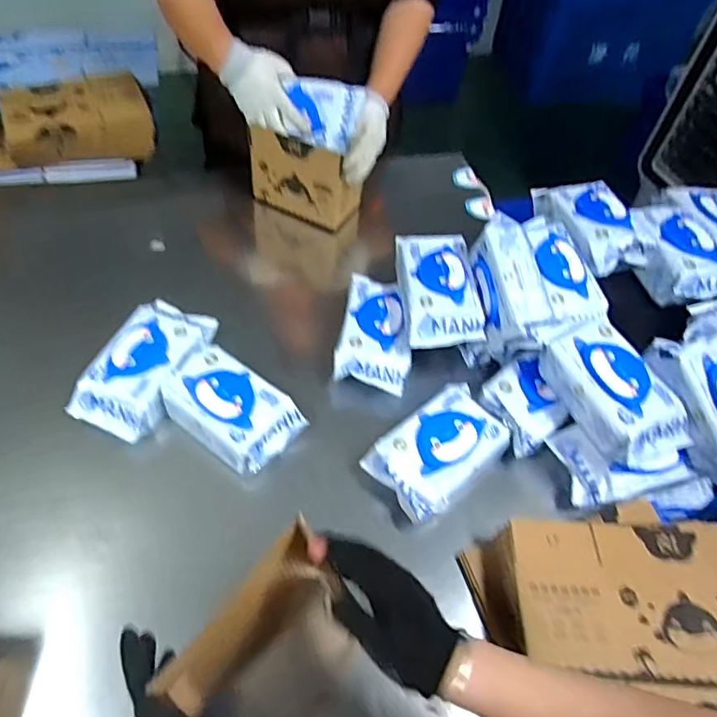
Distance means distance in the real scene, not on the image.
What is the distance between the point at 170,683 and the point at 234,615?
0.224ft

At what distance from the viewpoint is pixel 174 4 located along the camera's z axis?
0.978 m

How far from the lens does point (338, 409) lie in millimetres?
878

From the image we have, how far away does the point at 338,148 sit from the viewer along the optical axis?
1006 mm

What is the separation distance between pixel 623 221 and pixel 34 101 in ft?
4.121

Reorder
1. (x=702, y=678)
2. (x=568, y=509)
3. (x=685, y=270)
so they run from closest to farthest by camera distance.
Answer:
(x=702, y=678) < (x=568, y=509) < (x=685, y=270)

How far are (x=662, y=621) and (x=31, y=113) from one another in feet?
4.824

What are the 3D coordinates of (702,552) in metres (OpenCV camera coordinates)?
(0.422, 0.240, 0.684)

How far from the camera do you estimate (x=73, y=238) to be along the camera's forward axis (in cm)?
127.7

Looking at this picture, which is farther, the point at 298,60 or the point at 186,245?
the point at 186,245

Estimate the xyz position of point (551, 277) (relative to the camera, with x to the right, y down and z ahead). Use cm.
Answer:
(30.4, -12.8, 86.6)

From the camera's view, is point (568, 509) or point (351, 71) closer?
point (568, 509)

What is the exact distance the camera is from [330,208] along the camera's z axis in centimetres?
107.4

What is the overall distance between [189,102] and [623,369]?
49.67 inches

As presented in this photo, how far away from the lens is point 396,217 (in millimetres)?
1431

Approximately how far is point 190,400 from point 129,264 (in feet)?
2.637

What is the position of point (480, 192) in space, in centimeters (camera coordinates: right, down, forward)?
(28.3, -38.9, 127.2)

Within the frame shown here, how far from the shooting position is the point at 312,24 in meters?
1.047

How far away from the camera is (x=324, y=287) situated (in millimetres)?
1266

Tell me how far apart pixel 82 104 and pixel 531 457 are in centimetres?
119.7

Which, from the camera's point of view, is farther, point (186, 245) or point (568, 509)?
point (186, 245)

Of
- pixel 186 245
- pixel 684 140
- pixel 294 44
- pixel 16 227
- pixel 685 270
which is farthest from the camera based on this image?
pixel 684 140

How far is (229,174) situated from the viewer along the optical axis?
1.396 meters
